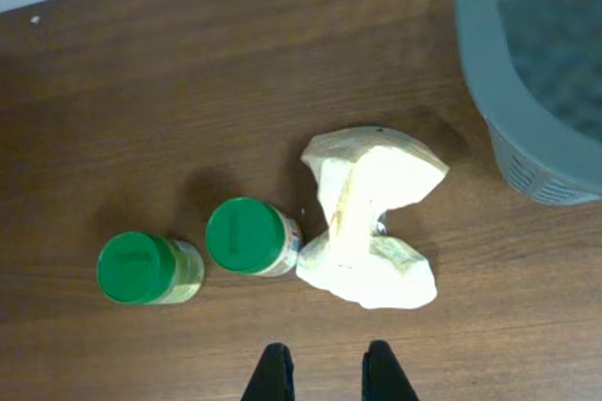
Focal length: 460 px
How far does the container at <149, 264> extend at its longest?
A) 43.7 cm
B) 20.5 cm
C) 9.6 cm

C)

need width of the container at <149, 264>
A) 6.1 cm
B) 4.1 cm

A)

Work out how far the container at <149, 264> is from the camera's viewpoint.
A) 14.4 cm
B) 24.3 cm
C) 41.1 cm

C)

